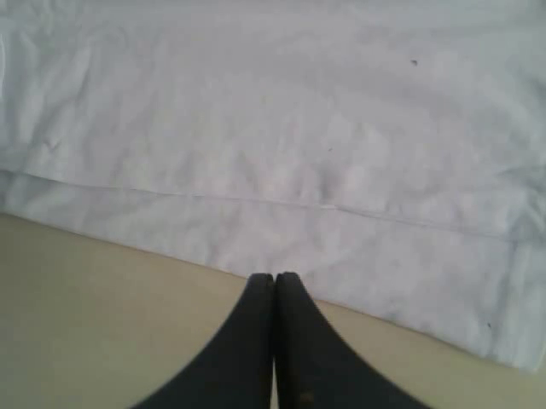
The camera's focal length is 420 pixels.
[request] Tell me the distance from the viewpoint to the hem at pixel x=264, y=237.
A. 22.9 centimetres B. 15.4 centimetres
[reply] A
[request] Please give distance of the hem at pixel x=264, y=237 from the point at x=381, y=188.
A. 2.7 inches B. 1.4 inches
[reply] A
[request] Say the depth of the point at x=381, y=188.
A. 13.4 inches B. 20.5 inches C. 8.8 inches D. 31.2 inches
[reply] C
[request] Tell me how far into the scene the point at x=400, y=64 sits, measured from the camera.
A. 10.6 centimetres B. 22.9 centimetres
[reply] B
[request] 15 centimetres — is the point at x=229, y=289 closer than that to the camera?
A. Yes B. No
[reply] B
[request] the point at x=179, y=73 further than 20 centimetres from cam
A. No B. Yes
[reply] B
